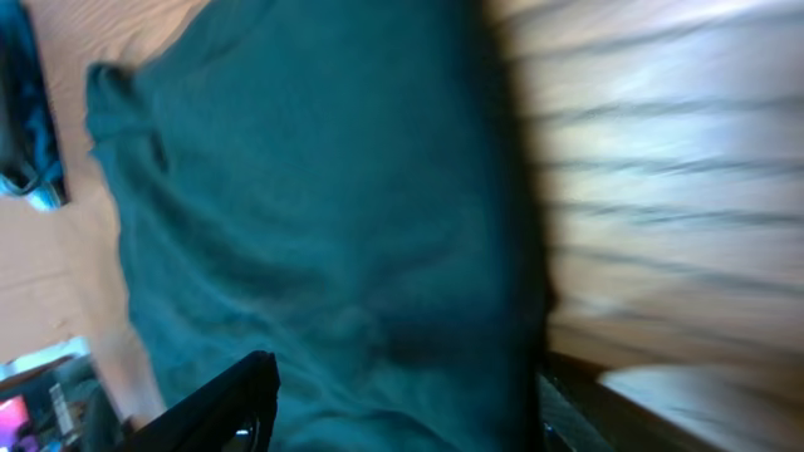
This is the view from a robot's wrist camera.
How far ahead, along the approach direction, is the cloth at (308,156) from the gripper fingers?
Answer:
2.1 in
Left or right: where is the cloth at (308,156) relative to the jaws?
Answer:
Left
